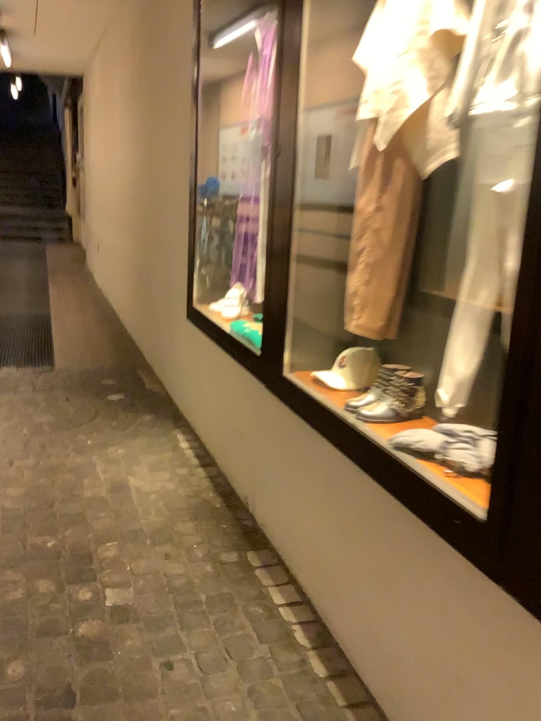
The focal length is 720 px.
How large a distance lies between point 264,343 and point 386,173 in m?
0.74

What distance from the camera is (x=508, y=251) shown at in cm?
165

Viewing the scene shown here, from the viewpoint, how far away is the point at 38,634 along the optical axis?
1971 millimetres

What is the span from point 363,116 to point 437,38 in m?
0.33

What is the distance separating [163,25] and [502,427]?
3.70 metres

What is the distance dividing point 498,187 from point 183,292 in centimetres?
249

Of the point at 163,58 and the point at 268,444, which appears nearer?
the point at 268,444

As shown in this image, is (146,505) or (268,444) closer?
(268,444)

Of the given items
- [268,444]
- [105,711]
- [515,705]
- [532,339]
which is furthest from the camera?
[268,444]

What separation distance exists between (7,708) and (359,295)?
1.42 m

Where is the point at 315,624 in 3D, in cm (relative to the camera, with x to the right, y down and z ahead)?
(13, 77, 213)

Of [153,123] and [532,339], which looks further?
[153,123]

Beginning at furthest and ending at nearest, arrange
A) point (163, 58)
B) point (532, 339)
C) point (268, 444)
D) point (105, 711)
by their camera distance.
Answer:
point (163, 58) > point (268, 444) > point (105, 711) > point (532, 339)

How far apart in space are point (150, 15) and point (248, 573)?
3.67 meters

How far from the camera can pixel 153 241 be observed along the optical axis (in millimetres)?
4524

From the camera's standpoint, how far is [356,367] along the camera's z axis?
7.35 ft

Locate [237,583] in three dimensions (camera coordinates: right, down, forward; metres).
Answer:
(-0.10, 0.71, 2.30)

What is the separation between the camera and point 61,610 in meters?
2.09

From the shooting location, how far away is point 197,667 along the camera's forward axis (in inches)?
74.4

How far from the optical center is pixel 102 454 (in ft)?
10.7

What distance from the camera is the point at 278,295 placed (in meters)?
2.43

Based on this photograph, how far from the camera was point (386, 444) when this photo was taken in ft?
5.70

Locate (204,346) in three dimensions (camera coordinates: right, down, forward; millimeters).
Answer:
(-313, -66, 3399)
